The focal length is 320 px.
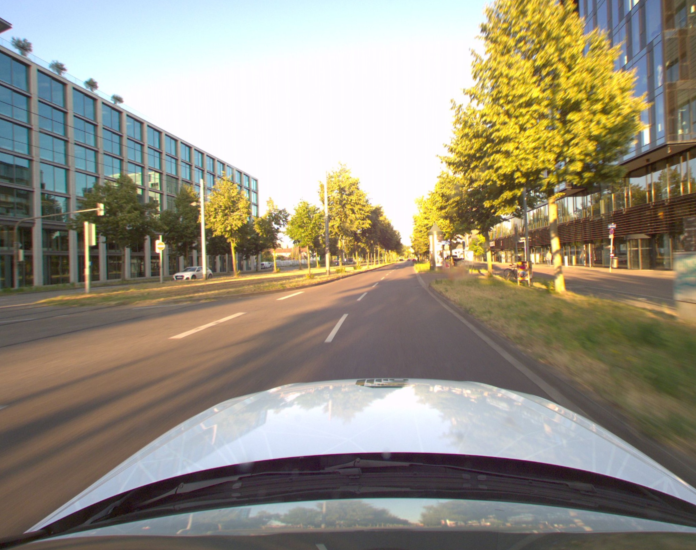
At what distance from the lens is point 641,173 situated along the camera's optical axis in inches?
971

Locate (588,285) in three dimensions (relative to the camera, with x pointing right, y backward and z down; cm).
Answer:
(1194, -1496, 56)

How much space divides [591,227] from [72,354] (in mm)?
37409

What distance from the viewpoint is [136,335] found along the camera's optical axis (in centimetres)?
725

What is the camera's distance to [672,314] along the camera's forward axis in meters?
6.34

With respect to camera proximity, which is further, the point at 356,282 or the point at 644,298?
the point at 356,282

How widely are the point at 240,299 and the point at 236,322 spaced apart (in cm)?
490

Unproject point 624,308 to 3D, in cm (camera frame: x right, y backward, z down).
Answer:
(679, -736, 81)

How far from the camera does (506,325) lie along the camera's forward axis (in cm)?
583

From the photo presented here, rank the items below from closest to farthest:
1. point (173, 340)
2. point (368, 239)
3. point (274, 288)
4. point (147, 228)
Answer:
point (173, 340)
point (274, 288)
point (147, 228)
point (368, 239)

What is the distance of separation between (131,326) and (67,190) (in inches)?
1837

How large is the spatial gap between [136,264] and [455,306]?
5822 cm

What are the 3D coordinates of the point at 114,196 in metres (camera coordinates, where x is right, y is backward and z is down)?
(-23.24, -34.49, -7.88)

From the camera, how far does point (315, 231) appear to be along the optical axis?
23123 mm

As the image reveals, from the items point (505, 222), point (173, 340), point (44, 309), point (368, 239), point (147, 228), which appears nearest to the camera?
point (173, 340)

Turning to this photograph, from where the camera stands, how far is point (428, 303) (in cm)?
1067

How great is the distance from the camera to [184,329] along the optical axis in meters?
7.66

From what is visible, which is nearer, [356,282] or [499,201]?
[499,201]

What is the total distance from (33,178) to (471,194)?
47.0m

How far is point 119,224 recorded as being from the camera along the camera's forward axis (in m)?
34.1

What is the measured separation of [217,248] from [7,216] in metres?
23.9

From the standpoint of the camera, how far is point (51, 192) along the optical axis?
4071cm

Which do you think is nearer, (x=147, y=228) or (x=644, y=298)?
(x=644, y=298)
